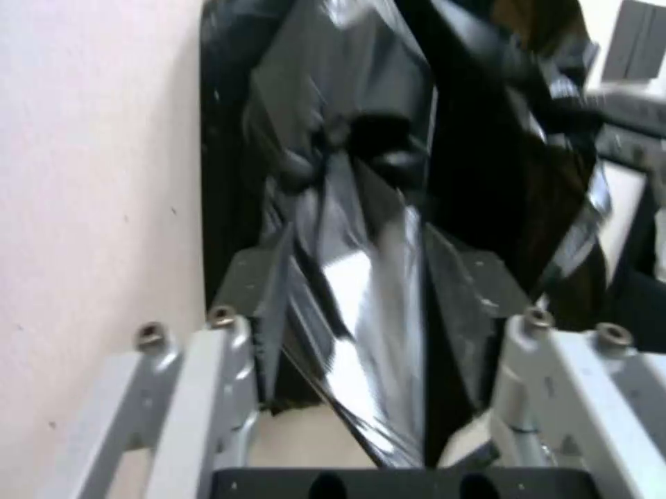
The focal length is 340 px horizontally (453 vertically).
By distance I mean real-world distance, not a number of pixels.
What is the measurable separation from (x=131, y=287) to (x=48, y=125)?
0.359 ft

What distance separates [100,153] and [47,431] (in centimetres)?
19.4

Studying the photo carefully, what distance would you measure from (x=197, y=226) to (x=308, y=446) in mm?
295

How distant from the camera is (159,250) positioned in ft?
0.968

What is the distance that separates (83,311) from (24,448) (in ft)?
0.355

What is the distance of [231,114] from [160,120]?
0.061m

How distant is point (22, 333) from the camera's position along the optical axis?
26.5 cm

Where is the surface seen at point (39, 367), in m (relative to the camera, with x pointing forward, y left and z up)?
(0.277, 0.242, -0.072)

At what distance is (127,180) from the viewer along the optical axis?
0.269m

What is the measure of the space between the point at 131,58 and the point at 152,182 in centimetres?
7.1

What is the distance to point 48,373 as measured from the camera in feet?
0.924

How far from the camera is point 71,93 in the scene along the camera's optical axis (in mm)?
240

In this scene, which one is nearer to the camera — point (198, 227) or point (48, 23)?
point (48, 23)

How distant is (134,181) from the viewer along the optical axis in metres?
0.272

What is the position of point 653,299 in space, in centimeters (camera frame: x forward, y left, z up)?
(74.2, -71.4, -8.0)

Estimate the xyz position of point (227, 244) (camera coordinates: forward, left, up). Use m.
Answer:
(0.282, 0.087, 0.004)

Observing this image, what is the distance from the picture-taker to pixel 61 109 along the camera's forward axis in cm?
24.0

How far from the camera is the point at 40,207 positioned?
0.820 ft

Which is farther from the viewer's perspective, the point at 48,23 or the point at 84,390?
the point at 84,390

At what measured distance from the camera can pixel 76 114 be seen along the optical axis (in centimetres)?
24.4
